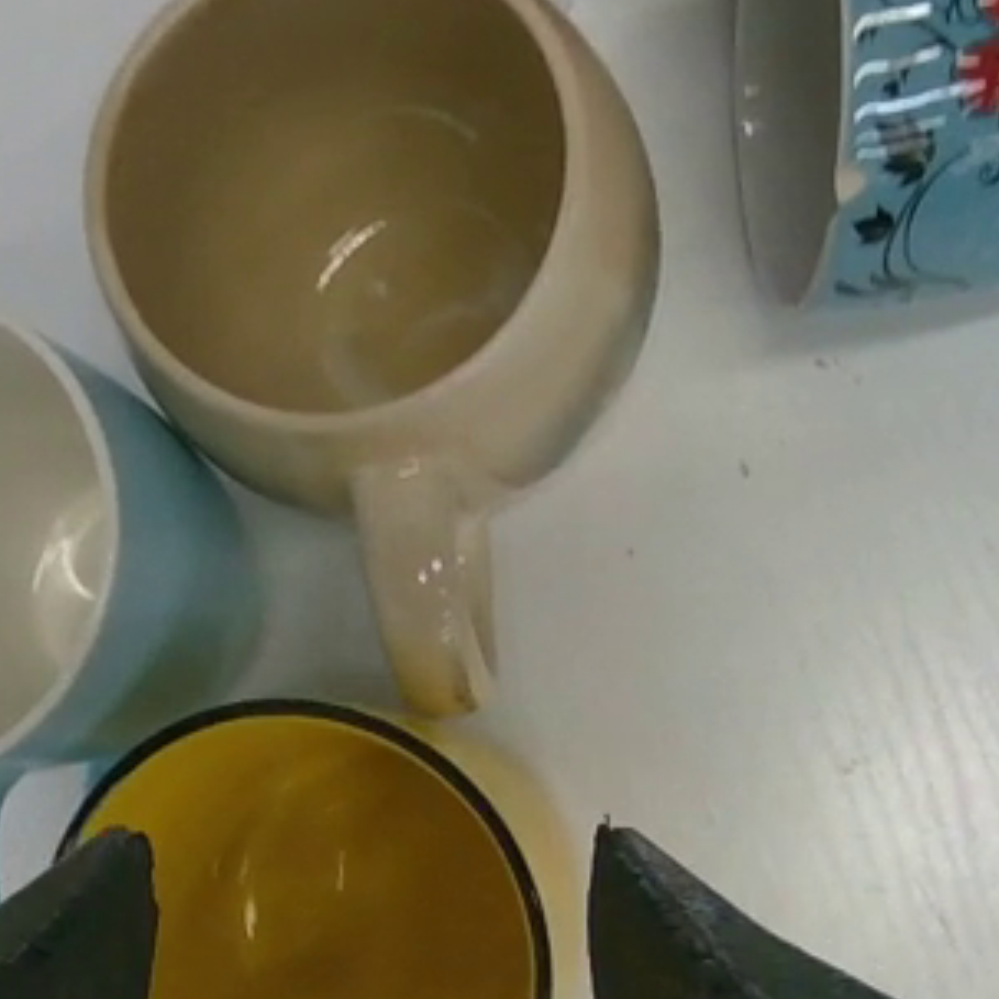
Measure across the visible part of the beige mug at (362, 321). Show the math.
Real span ~ 8.9 cm
Edges: (210, 449), (624, 102)
Span in pixels = sqrt((624 - 210)**2 + (449 - 102)**2) = 540 px
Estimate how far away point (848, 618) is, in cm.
27.0
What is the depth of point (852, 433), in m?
0.271
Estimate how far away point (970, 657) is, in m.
0.264
